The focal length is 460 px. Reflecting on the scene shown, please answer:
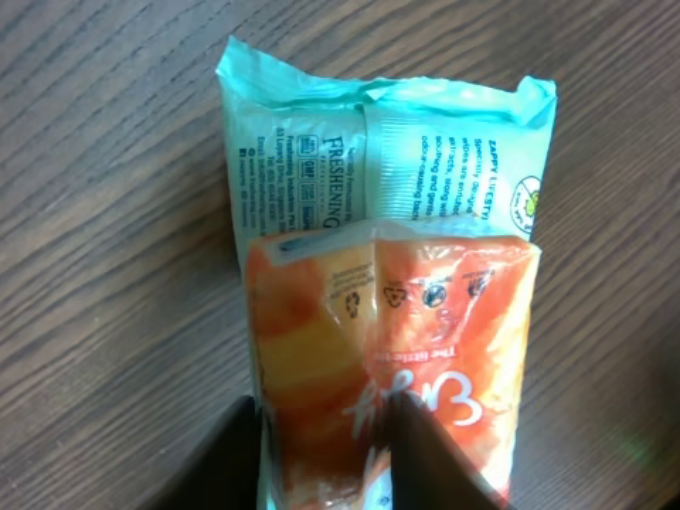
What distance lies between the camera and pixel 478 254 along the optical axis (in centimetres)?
9.0

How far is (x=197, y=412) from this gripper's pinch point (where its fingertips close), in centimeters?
14.3

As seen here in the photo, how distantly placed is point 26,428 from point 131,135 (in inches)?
5.47

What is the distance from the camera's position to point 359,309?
8.3cm

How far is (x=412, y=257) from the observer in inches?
3.38

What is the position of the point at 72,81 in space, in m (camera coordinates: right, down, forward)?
(-0.104, -0.068, 0.173)

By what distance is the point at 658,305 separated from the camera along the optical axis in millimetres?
273

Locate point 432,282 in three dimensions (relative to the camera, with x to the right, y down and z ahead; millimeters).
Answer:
(17, 5, 87)

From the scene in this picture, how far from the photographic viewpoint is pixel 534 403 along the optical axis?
267 mm

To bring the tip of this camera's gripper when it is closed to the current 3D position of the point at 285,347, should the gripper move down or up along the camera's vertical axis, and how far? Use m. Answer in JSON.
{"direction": "up", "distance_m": 0.017}

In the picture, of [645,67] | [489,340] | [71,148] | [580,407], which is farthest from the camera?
[580,407]

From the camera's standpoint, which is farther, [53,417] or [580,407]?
[580,407]

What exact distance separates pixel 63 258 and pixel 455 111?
16.7 centimetres

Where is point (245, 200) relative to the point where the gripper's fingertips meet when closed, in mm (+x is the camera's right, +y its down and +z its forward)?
(-15, -46, 5)

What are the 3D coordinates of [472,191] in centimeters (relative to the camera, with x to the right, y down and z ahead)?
(2.9, -1.4, 10.2)

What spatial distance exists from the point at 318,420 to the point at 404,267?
3.3 cm

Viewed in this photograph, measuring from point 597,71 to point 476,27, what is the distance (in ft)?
0.23

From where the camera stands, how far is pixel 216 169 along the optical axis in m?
0.19

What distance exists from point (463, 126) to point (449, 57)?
4.95 inches

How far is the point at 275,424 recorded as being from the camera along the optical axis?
0.283 ft

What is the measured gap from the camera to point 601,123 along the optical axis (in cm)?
23.6

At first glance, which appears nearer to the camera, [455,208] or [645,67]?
[455,208]

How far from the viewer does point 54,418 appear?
0.20m

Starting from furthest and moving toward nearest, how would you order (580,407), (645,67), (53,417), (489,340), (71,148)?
(580,407), (645,67), (53,417), (71,148), (489,340)

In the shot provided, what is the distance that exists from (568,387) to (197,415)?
20.7 centimetres

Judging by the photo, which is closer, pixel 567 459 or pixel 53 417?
pixel 53 417

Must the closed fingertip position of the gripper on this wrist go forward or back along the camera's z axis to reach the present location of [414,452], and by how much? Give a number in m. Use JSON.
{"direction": "back", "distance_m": 0.027}
